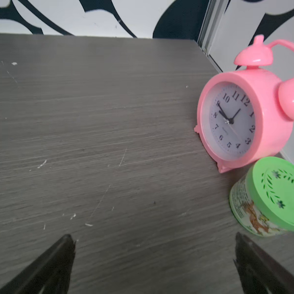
Measured along the approach axis, the fingertips are short of the glossy pink plastic alarm clock at <244, 120> by 11.8 cm.
Measured along the approach axis, the fingertips are short of the small round tin at <282, 198> by 5.8 cm.
To face the glossy pink plastic alarm clock at <244, 120> head-on, the hand should translate 9.4 cm to the right and 3.1 cm up.
